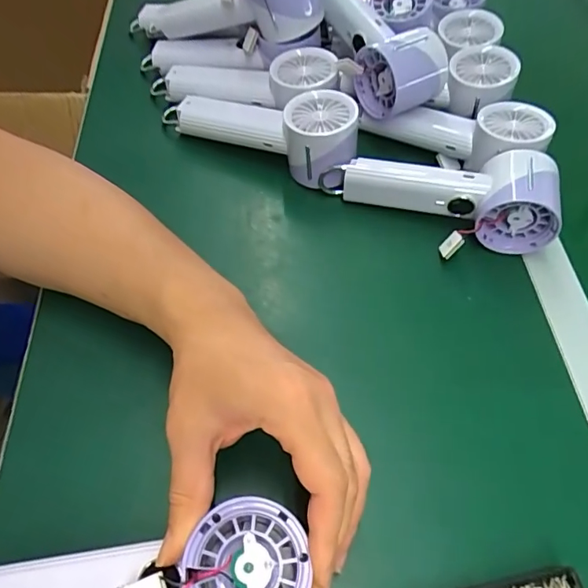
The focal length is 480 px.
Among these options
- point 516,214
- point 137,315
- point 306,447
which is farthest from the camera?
point 516,214

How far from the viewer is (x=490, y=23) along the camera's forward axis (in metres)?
0.484

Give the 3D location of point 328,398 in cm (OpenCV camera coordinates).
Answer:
(1.9, 5.6, 26.1)

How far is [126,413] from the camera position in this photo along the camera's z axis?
340 mm

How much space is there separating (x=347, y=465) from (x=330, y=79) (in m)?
0.334

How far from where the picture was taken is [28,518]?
0.312 meters

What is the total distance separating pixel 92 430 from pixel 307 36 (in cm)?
39.2

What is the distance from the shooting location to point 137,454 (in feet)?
1.094

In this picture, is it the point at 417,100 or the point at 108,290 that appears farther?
the point at 417,100

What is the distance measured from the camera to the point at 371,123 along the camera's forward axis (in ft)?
1.541

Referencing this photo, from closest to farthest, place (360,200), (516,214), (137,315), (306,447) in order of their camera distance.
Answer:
(306,447) < (137,315) < (516,214) < (360,200)

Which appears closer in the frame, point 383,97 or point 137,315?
point 137,315

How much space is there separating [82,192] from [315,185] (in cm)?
20.0

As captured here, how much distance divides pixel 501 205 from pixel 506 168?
0.036 metres

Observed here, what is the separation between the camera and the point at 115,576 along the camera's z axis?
0.242 m

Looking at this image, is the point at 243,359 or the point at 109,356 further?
the point at 109,356

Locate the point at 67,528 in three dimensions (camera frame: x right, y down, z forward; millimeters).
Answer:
(-146, 151, 312)

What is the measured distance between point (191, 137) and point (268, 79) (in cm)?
9.2

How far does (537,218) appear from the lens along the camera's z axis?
0.388 m

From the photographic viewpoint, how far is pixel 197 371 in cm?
26.2

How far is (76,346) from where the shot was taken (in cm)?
35.0

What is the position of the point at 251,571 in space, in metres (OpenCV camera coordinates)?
(-0.021, 0.139, 0.242)

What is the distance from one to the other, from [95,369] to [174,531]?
0.147 meters
